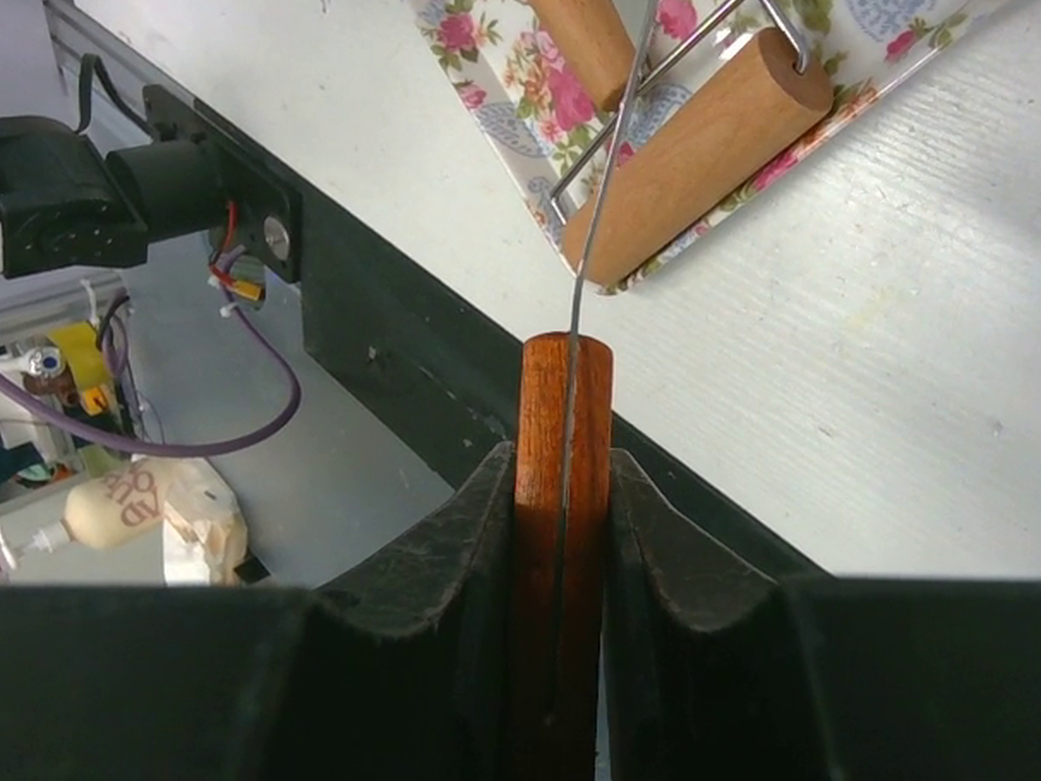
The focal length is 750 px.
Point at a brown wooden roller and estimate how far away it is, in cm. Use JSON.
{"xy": [758, 103], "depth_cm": 20.7}
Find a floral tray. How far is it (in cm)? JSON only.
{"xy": [885, 9], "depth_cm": 20.3}
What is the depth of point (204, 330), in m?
0.673
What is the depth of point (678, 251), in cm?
26.6
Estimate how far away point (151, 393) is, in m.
0.871
